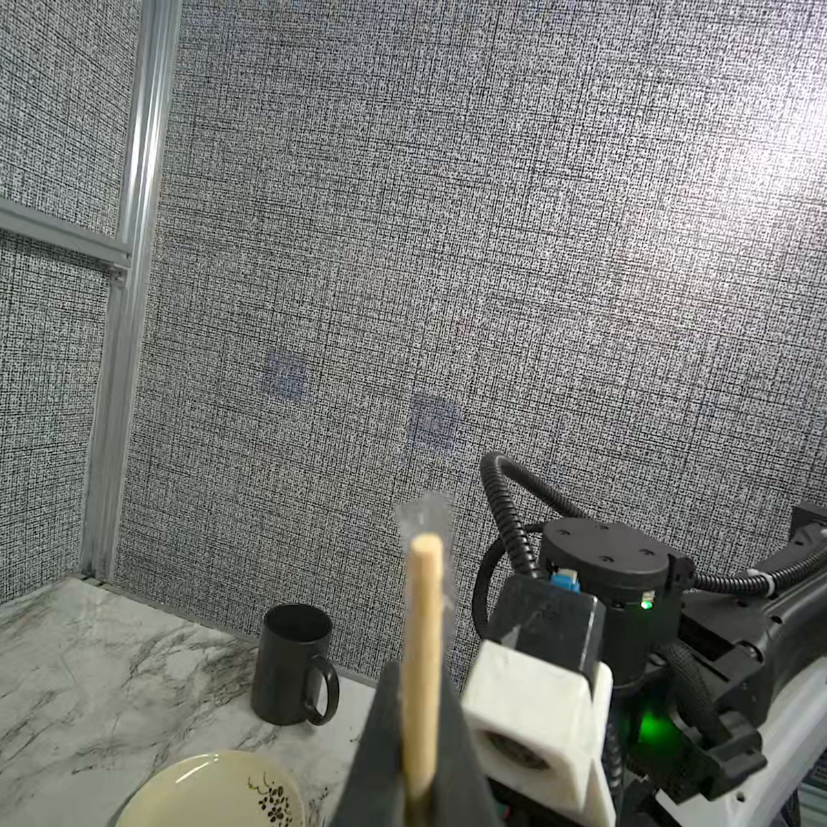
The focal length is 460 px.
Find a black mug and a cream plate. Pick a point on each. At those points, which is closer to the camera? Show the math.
Black mug: pixel (281, 630), depth ≈ 55.0 cm
Cream plate: pixel (231, 788), depth ≈ 41.4 cm
Compare the depths: 41.4 < 55.0
Closer: cream plate
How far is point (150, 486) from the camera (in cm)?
74.0
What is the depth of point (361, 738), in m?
0.067
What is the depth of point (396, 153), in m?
0.624
